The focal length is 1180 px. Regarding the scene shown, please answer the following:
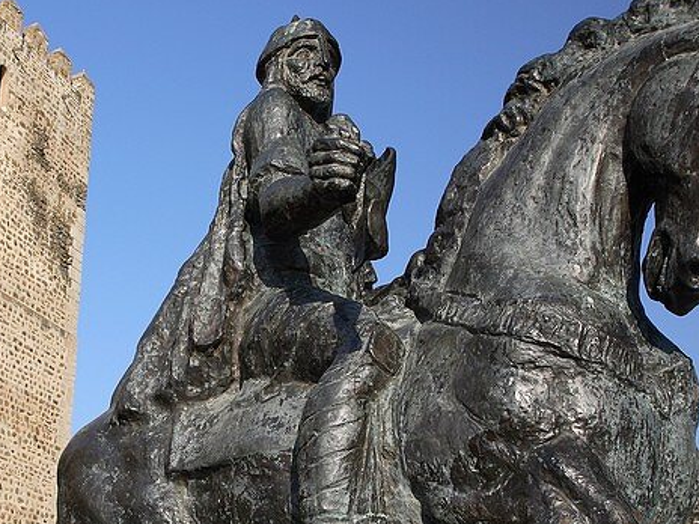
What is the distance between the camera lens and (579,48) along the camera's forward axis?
393cm

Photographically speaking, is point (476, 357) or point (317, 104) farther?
point (317, 104)

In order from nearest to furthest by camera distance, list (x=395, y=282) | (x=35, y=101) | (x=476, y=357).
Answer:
(x=476, y=357), (x=395, y=282), (x=35, y=101)

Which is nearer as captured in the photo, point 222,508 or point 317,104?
point 222,508

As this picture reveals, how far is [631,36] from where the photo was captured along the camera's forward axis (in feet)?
12.5

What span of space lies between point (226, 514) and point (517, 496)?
1098 mm

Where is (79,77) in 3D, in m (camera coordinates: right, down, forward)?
(-6.41, -4.38, 27.89)

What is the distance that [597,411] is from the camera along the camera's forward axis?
3134mm

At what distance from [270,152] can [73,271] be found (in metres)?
22.9

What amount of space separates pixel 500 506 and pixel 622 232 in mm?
925

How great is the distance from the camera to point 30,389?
24221 mm

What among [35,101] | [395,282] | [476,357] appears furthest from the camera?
[35,101]

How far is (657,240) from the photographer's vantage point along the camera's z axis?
3.45 metres

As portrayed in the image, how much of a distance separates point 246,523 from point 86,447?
89cm

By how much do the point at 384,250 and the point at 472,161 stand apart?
0.42 meters

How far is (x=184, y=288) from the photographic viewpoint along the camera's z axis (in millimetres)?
4270

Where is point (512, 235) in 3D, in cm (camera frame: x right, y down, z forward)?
(47, -7, 351)

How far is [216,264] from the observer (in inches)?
166

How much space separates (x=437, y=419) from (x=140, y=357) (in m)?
1.38

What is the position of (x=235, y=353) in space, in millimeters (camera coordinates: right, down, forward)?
(-399, 320, 4119)

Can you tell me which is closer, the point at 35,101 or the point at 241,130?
the point at 241,130

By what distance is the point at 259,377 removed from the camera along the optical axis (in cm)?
401

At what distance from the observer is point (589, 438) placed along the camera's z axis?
122 inches
